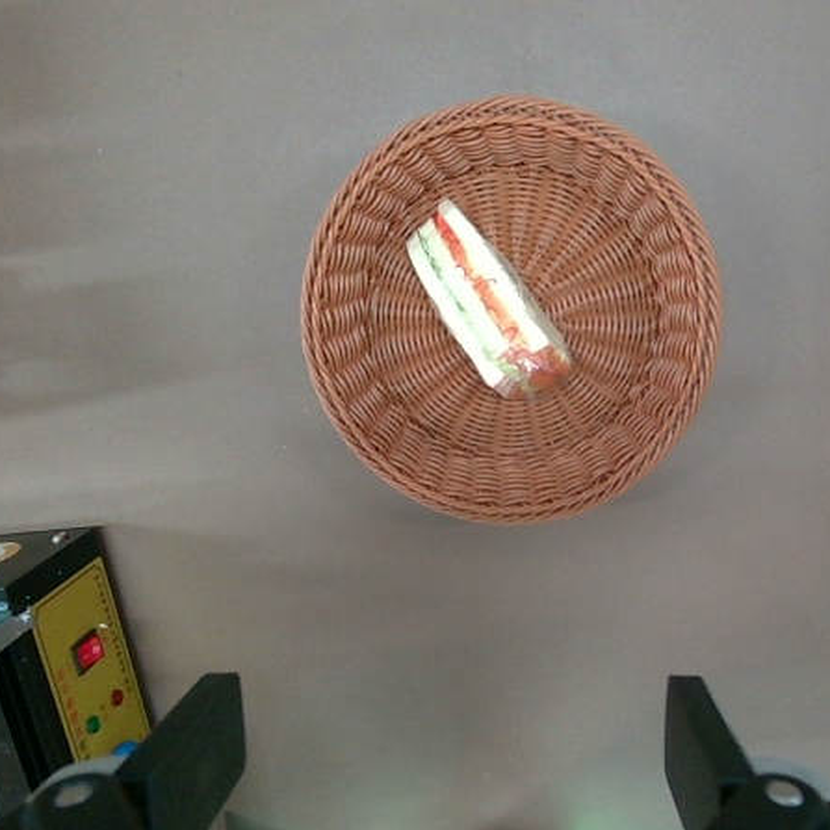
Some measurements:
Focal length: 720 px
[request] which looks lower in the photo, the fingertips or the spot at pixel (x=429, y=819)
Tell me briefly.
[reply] The spot at pixel (x=429, y=819) is lower in the photo.
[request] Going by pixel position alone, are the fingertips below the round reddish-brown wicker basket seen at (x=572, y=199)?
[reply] Yes.
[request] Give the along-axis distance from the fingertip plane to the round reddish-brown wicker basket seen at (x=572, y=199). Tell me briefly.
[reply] About 388 mm, forward only.
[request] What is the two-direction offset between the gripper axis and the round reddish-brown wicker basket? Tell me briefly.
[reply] Adjust 57 mm right and 175 mm up.
